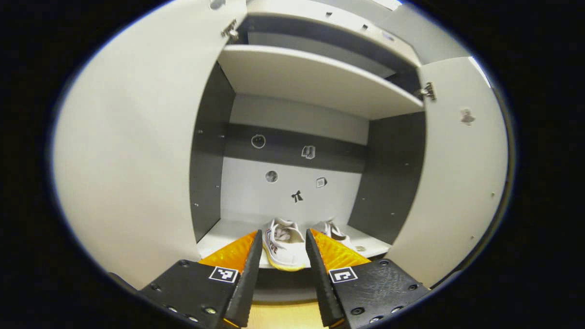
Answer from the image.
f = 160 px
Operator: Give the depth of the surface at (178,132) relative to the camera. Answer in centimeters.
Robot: 15.1 cm.
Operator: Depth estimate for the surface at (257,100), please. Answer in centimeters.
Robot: 41.6 cm.
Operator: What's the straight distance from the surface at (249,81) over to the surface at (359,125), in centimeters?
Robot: 38.1 cm.
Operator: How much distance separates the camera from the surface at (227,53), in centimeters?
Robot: 19.0 cm.
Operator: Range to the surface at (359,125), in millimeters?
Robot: 480 mm.
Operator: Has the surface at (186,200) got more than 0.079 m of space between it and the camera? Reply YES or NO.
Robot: YES.
